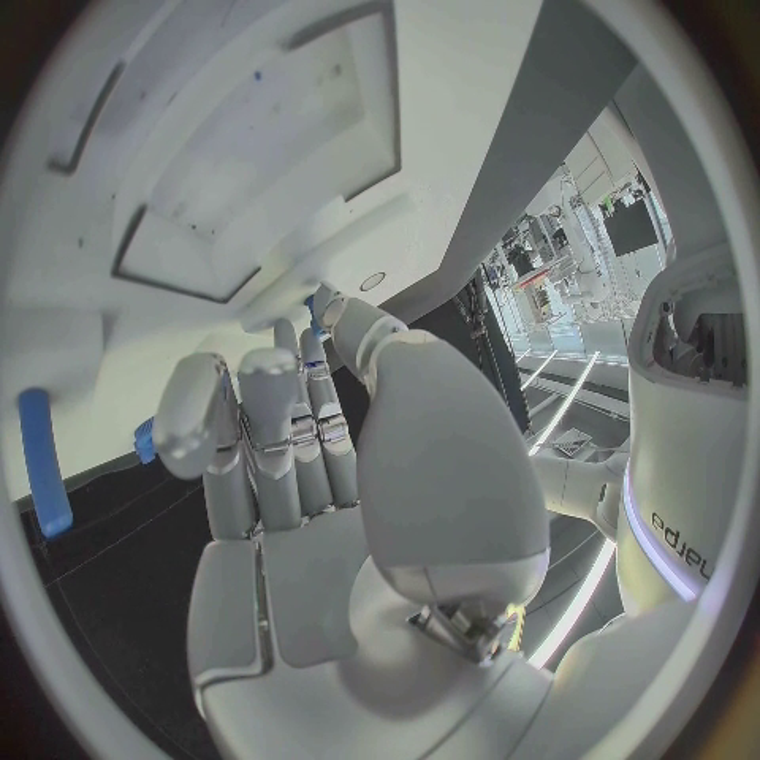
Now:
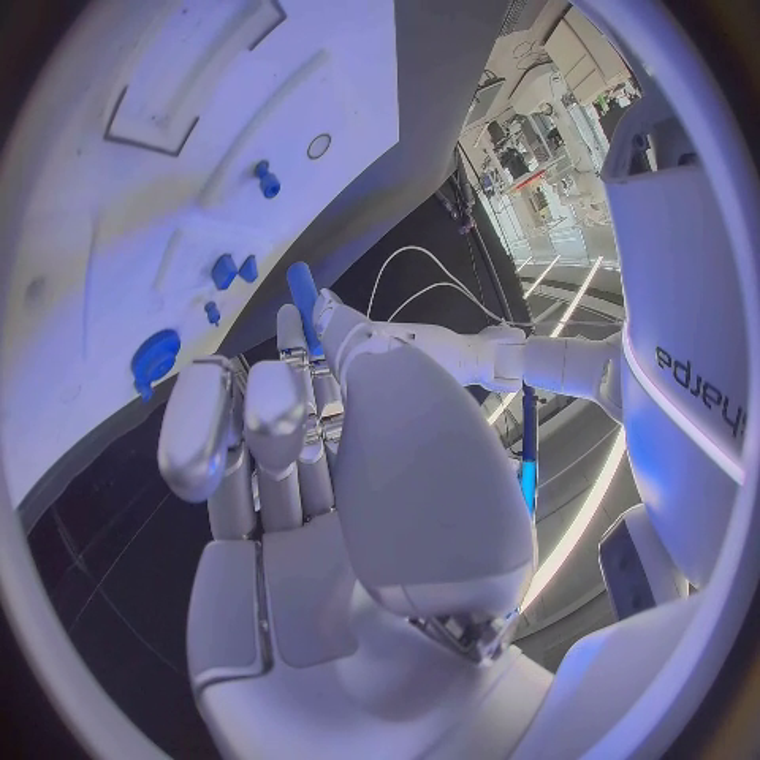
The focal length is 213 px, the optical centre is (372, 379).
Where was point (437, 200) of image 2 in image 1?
[453, 305]
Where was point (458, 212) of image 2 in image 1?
[471, 318]
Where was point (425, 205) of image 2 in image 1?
[441, 308]
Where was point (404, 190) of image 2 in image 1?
[427, 300]
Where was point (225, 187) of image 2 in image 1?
[271, 312]
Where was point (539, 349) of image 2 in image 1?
[540, 469]
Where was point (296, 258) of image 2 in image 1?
hidden
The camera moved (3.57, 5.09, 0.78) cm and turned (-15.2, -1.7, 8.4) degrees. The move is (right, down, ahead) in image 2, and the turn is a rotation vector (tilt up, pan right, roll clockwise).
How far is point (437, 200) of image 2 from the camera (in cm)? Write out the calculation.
In image 1: (453, 305)
Lens distortion: too large to triangulate
Estimated depth ≈ 57.4 cm
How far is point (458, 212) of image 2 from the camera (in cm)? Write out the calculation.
In image 1: (471, 318)
Lens distortion: too large to triangulate
Estimated depth ≈ 57.4 cm
